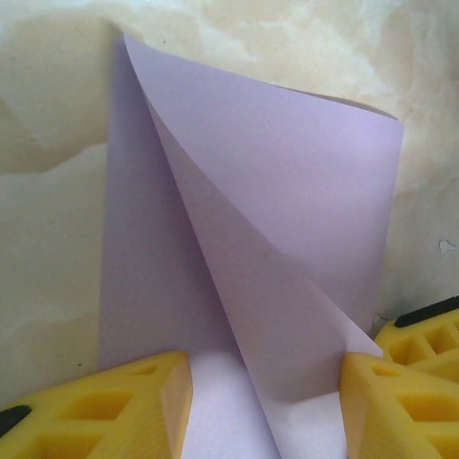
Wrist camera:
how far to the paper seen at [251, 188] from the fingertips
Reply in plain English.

Straight-line range from the fingertips to the paper seen at [251, 188]: 0.05 meters.

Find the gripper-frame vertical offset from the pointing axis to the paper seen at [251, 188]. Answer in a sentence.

The up/down move of the end effector in its own frame that lines it up with the paper seen at [251, 188] is 0.04 meters up.

